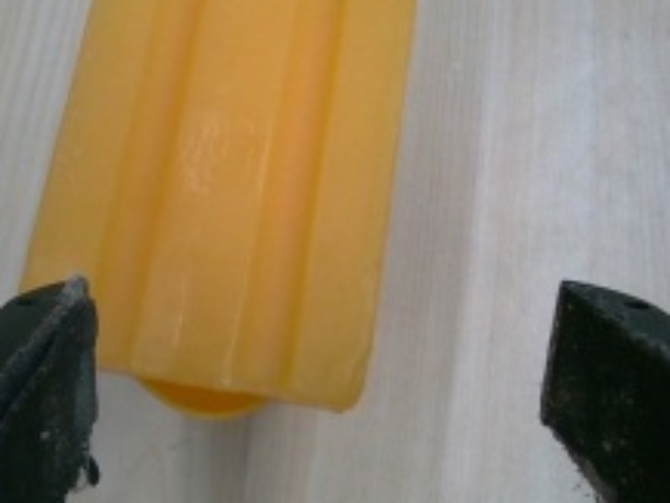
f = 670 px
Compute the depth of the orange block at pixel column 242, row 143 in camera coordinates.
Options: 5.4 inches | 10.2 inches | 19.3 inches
5.4 inches
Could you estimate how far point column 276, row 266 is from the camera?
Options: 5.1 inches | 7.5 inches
5.1 inches
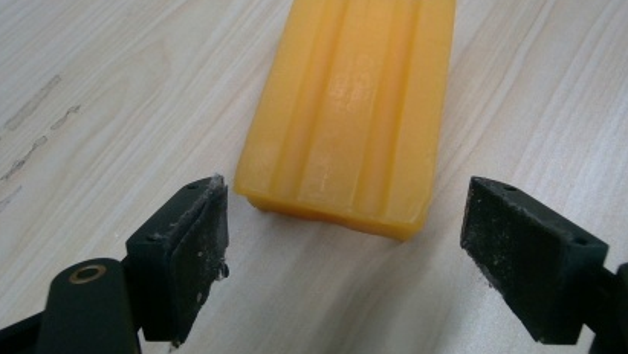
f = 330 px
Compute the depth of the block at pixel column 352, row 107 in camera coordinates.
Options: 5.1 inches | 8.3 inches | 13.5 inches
5.1 inches
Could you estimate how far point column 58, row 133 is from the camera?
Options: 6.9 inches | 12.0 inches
6.9 inches
